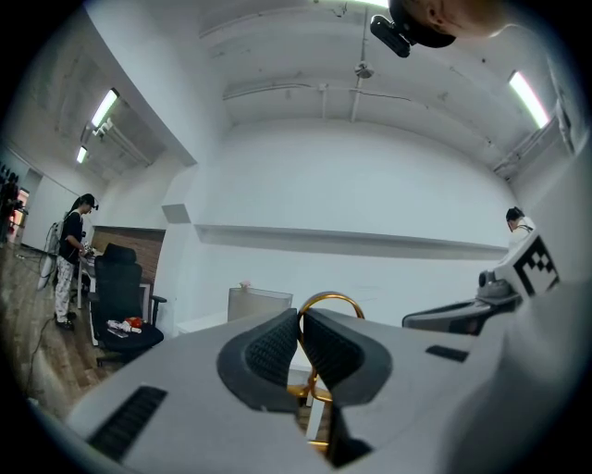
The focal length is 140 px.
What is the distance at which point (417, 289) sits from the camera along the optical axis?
3.158 feet

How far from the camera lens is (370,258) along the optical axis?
42.81 inches

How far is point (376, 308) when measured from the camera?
38.38 inches

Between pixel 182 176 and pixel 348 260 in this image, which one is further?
pixel 182 176

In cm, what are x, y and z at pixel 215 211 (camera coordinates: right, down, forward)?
(-78.6, -24.2, 121.5)

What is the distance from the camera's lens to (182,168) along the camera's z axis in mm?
1262

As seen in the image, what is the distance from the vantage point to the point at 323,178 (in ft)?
3.94

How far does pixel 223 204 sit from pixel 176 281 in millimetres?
859

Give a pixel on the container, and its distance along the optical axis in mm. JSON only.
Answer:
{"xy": [260, 303], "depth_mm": 680}

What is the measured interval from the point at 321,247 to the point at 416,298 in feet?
3.22

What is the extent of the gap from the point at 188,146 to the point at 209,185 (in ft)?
1.55

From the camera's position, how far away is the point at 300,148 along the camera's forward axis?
53.30 inches

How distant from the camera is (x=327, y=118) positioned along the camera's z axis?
1.51 m

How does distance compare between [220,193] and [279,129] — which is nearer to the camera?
[220,193]

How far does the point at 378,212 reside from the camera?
104.8cm

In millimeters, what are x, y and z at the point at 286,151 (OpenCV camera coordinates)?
(-117, -918, 1359)

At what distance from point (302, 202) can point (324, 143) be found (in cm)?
81.6

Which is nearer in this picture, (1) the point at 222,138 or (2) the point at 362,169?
(2) the point at 362,169

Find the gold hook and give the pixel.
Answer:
[330, 301]
